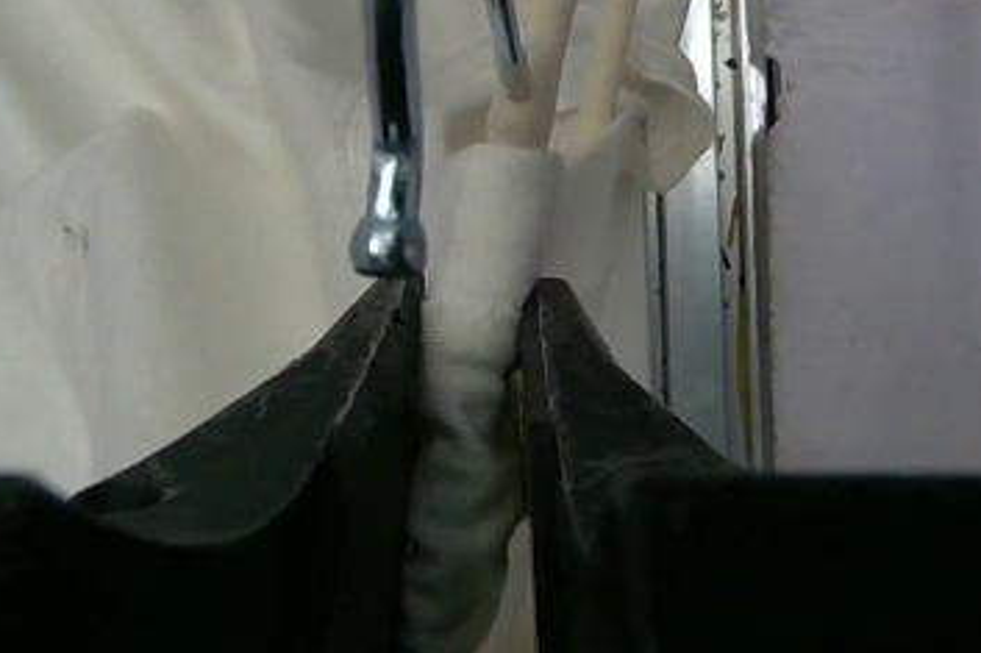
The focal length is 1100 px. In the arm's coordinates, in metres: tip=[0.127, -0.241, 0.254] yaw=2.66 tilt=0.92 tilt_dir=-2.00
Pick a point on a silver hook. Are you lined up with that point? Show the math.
Silver hook: at (387, 245)
Where the gripper would land, going straight down: (549, 250)
Gap right in the image ≈ -0.008 m
Gap up in the image ≈ 0.008 m
Image right, in the arm's axes = (cos(yaw), sin(yaw)) = (cos(2.66), sin(2.66)) = (-0.886, 0.463)
Image up, in the arm's axes = (-sin(yaw), cos(yaw)) = (-0.463, -0.886)
Move = gap right × image right + gap up × image up = -0.008 × (-0.886, 0.463) + 0.008 × (-0.463, -0.886) = (0.003, -0.011) m
Target = tip + move = (0.127, -0.241) + (0.003, -0.011) = (0.130, -0.252) m
Length of the move = √(0.003² + (-0.011)²) = 0.011 m
Lined up (within 0.02 m)? 0.011 < 0.02, so yes
